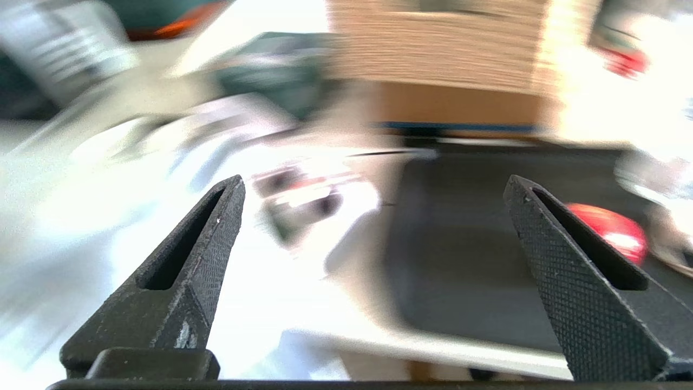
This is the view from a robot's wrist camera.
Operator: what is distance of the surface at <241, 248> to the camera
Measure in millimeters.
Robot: 478 millimeters
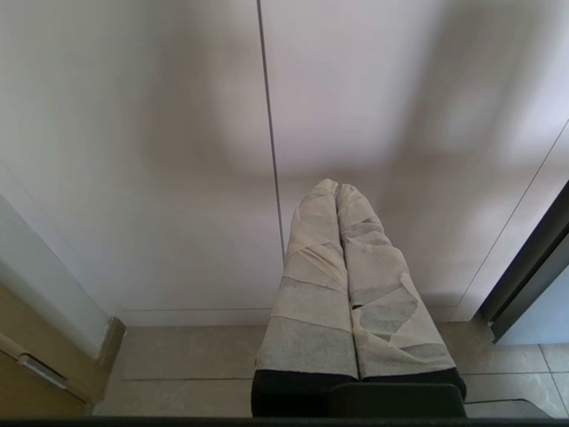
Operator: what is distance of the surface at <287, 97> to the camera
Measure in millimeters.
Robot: 545 millimeters
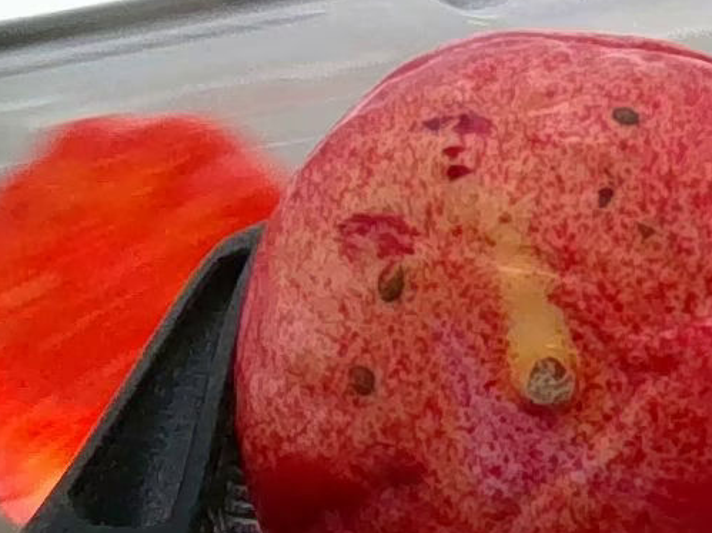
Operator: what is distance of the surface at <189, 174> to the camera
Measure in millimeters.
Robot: 181 millimeters
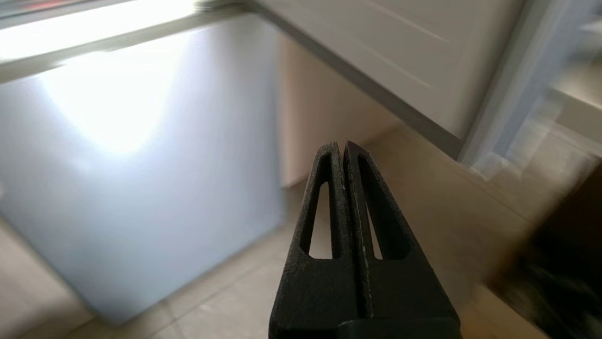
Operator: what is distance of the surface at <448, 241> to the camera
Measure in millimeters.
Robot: 1206 millimeters
